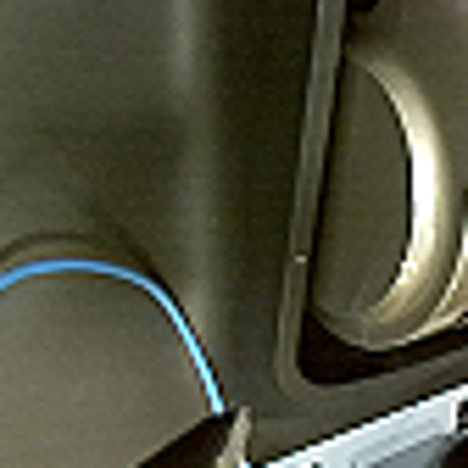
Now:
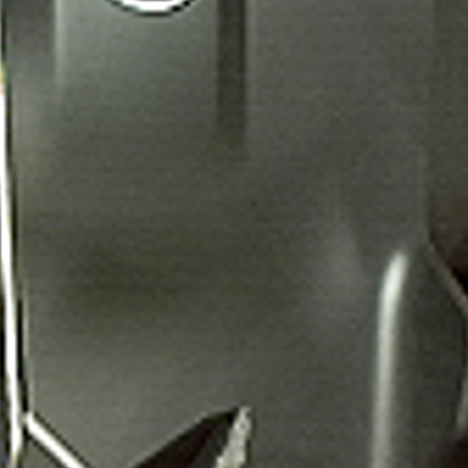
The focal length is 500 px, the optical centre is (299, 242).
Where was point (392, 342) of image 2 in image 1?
[205, 28]
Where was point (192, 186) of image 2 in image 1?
out of view
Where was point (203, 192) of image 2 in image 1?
out of view
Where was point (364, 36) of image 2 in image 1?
out of view
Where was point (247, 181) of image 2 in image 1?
out of view
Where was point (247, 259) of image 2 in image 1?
out of view
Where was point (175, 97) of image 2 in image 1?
out of view
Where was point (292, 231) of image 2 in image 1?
out of view
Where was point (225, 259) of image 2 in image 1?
out of view
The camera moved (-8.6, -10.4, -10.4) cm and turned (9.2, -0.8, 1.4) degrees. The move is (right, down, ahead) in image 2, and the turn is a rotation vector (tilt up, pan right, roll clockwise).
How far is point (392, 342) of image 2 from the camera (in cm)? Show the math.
Match in image 1: (205, 28)
Lens distortion: small
Corrected for the turn = (205, 28) rotated by (-9.2, 0.8, -1.4) degrees = (213, 120)
Parallax in y = 120 - 342 = -222 px
Pixels from centre = 120 - 242 = -122 px
Depth = (focal length × move down - pixels from centre × move ahead) / parallax = (500 × (-10.4) - (-122) × (-10.4)) / (-222) = (-5200 - 1268.8) / (-222) = -6468.8 / (-222) = 29.1 cm
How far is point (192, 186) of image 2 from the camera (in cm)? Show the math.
Match in image 1: out of view, so can't triangulate
Estimated depth ≈ 22.3 cm
